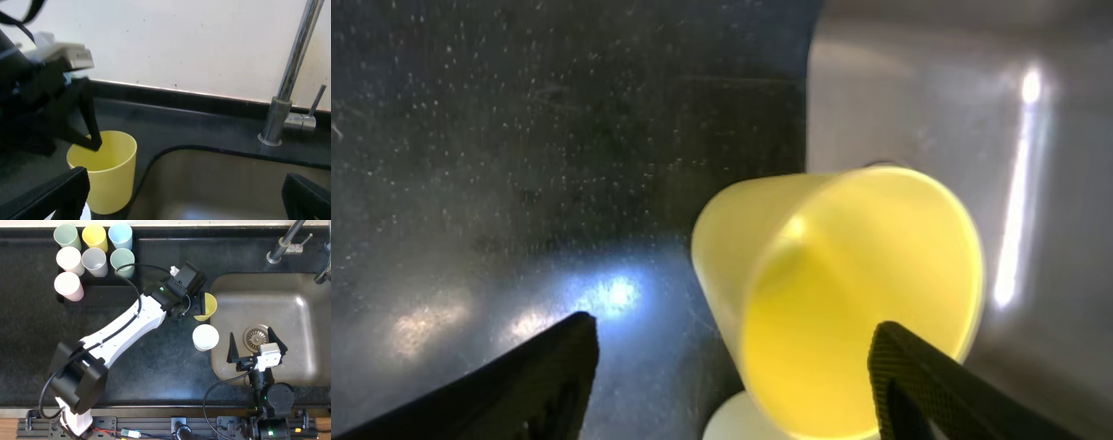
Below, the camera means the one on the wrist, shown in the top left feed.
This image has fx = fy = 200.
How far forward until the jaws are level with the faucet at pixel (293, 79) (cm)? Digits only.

26.5

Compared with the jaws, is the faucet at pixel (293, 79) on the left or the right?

right

